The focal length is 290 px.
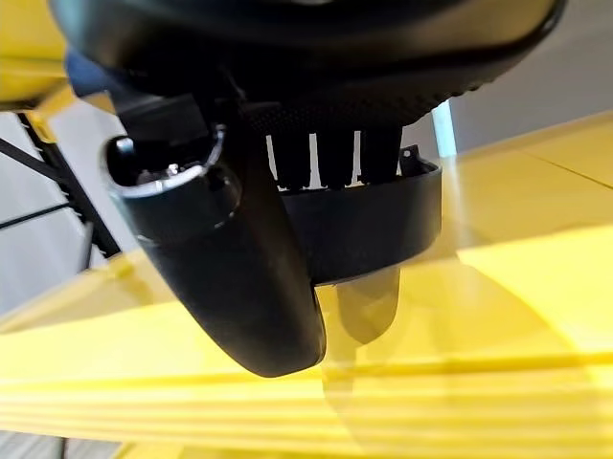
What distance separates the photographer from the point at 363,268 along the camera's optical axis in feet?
0.326

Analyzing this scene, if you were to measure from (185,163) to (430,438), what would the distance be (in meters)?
0.141

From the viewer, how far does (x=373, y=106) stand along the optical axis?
6.1cm

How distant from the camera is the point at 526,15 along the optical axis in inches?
1.80

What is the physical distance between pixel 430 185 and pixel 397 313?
0.082 metres

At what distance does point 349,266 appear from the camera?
0.098 m

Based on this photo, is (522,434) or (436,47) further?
(522,434)

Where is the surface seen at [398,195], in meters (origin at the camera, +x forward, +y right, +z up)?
(0.097, 0.031, 0.015)

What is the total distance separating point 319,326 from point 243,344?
23 mm

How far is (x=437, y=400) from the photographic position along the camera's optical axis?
0.122 meters

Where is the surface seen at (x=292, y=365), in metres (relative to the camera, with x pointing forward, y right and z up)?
(0.080, -0.004, -0.035)

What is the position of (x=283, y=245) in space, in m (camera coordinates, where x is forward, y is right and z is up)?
(0.065, -0.005, -0.002)

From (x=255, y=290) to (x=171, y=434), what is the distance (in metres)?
0.173

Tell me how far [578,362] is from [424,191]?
3.53 inches

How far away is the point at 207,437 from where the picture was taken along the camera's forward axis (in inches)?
6.50

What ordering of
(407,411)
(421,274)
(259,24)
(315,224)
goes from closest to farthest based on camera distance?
(259,24) → (315,224) → (407,411) → (421,274)

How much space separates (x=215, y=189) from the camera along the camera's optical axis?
51 mm

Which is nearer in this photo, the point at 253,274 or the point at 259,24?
the point at 259,24

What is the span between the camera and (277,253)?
0.064 meters

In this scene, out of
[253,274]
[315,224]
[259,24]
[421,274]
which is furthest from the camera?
[421,274]

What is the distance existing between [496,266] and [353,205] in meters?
0.125

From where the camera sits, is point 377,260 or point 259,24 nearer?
point 259,24

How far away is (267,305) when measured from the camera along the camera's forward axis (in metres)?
0.067
